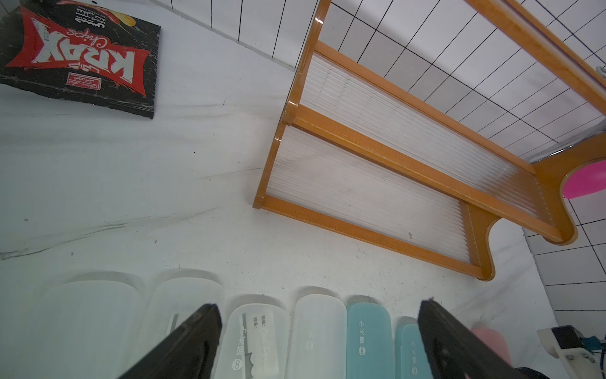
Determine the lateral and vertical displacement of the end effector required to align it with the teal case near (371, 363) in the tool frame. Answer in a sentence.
The gripper should go 8.2 cm right and 24.6 cm down.
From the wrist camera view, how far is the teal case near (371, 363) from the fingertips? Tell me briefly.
roughly 27.7 cm
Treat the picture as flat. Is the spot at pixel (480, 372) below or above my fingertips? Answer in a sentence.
In the picture, the spot at pixel (480, 372) is below the fingertips.
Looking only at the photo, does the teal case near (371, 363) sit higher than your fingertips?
No.
